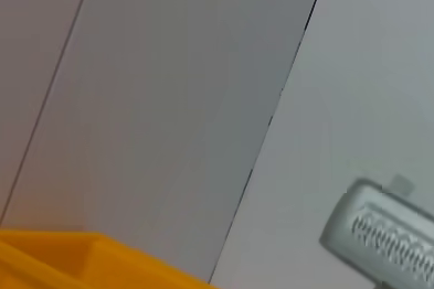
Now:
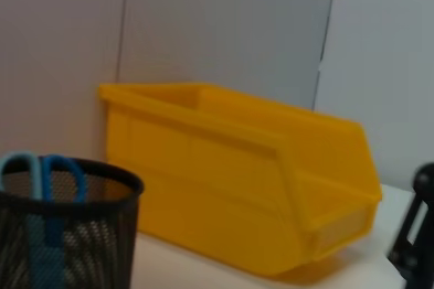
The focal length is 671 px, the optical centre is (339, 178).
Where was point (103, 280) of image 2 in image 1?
out of view
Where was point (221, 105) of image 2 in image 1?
[114, 262]
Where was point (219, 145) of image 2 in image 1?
out of view
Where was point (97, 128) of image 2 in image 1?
out of view
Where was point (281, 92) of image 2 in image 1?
[185, 244]
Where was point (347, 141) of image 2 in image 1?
out of view
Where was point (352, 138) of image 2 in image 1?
out of view
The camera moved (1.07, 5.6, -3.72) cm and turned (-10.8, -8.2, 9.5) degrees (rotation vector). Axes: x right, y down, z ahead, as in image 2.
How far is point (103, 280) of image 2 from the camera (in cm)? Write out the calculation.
Same point in image 1: out of view, so can't triangulate
Depth by eye ≈ 35.6 cm
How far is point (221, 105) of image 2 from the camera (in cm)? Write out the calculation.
Same point in image 1: (114, 262)
Lens distortion: small
Without the rotation = (114, 262) rotated by (10.8, 8.2, -9.5) degrees = (224, 161)
Parallax in y = 161 - 105 = 56 px
Pixels from centre = 161 - 178 = -17 px
Depth = (focal length * move down - pixels from centre * move ahead) / parallax = (671 * 5.6 - (-17) * (-3.72)) / 56 = (3757.6 - 63.24) / 56 = 3694.36 / 56 = 66.0 cm
